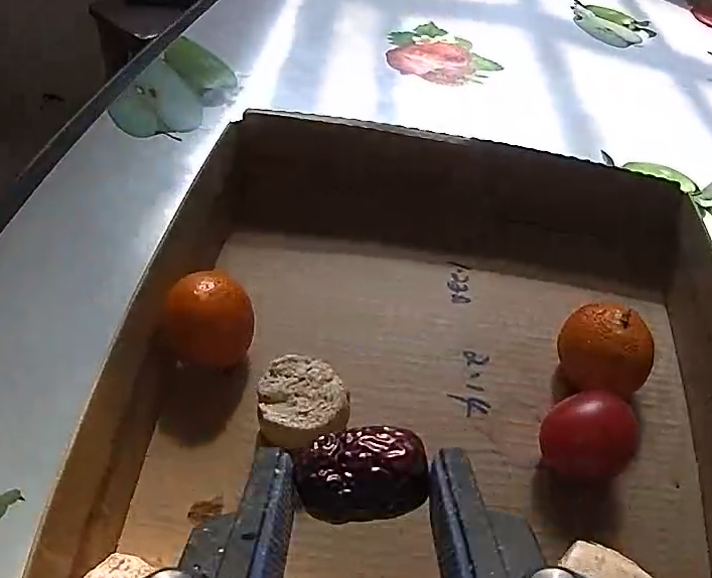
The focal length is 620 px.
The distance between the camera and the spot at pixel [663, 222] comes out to 25.1 cm.
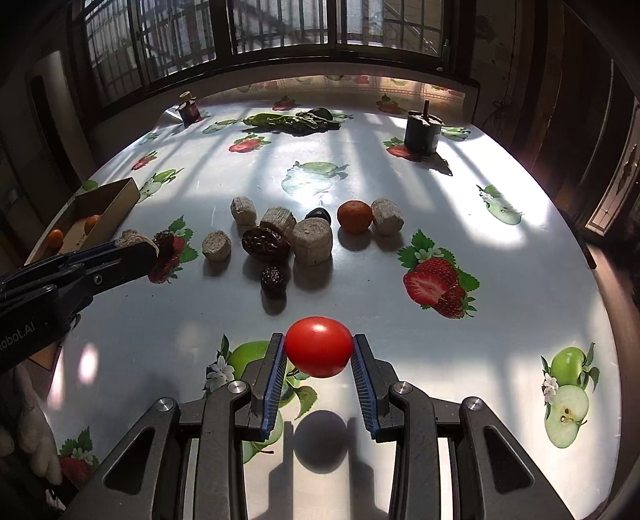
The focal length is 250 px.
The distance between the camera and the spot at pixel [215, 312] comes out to 18.0 cm.
